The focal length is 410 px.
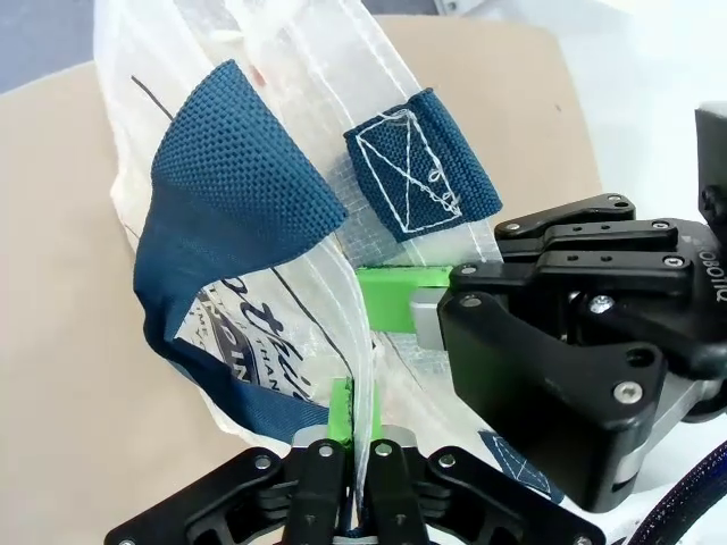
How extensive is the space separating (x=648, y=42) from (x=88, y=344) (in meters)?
0.97

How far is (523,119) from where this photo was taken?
486mm

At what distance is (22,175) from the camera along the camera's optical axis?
26.6cm

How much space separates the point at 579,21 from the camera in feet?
1.87

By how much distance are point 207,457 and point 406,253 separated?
0.32 metres

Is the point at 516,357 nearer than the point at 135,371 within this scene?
Yes

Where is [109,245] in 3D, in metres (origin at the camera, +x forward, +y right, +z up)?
(0.308, -0.218, 0.028)

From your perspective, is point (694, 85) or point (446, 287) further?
point (694, 85)

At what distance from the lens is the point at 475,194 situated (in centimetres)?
12.1

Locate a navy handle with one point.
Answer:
(228, 204)

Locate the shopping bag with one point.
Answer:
(285,68)

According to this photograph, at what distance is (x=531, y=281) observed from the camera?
4.68 inches

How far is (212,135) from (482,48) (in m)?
0.48

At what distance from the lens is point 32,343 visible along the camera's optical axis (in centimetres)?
28.0

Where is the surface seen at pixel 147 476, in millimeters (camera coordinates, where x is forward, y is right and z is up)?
(328, -209, -191)

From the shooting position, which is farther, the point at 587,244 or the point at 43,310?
the point at 43,310

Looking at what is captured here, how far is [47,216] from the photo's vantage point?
0.28 meters

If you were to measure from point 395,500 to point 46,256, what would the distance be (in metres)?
0.35

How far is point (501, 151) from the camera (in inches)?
18.57
